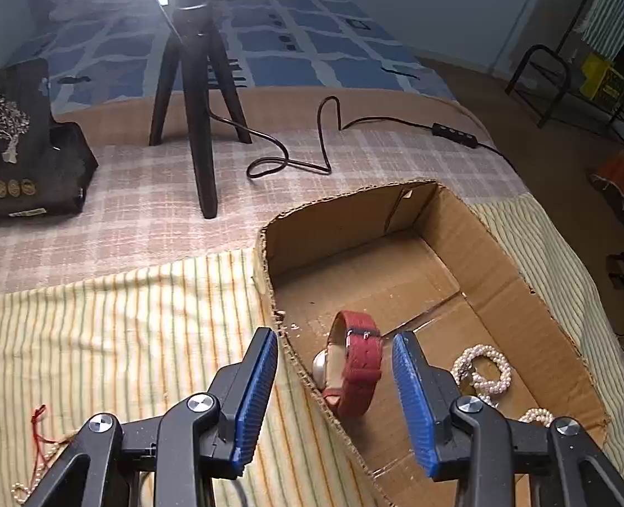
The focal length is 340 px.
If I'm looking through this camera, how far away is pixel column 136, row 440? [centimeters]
6.6cm
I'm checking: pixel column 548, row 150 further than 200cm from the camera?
no
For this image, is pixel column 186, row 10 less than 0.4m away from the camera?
yes
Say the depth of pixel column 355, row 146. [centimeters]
38.4cm
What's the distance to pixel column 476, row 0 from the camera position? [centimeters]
129.2cm
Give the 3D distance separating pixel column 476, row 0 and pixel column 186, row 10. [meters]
1.865m
